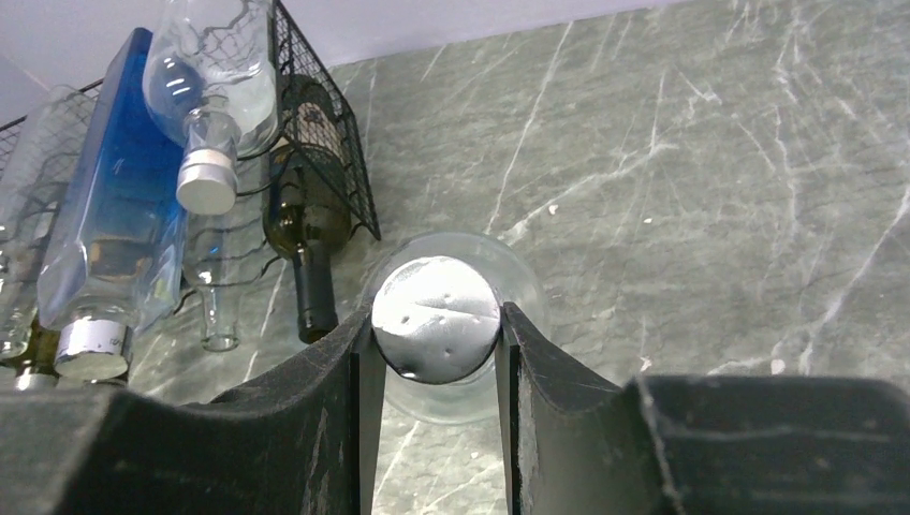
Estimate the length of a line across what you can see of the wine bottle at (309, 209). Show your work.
Physical size ≈ 7.0 cm
Endpoints: (264, 209), (348, 209)
Apparent size = 348 − 264 = 84 px
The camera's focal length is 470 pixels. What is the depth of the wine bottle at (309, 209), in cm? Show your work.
Depth = focal length × physical size / apparent size = 470 × 7.0 / 84 = 39.2 cm
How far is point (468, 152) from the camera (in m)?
0.46
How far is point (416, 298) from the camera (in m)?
0.12
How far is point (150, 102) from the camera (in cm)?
33.1
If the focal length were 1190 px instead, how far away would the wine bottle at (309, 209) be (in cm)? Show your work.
Depth = focal length × physical size / apparent size = 1190 × 7.0 / 84 = 99.2 cm
